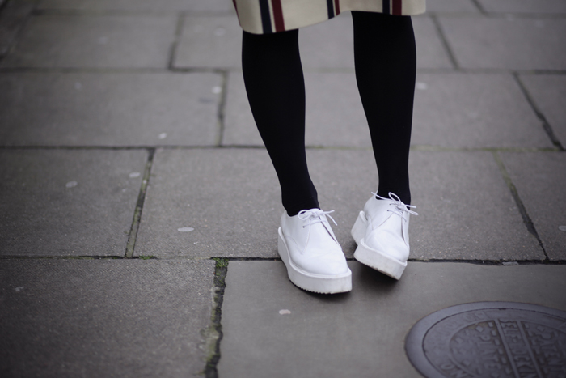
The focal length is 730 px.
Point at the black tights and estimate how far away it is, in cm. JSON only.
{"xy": [374, 91], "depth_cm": 120.4}
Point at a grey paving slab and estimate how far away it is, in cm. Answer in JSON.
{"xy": [343, 188], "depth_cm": 147.4}
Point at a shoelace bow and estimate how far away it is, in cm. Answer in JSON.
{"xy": [398, 205], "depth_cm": 126.6}
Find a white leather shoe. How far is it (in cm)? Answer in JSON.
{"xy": [383, 235], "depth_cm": 123.5}
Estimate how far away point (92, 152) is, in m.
1.569
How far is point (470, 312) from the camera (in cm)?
118.7
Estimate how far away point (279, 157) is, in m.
1.194
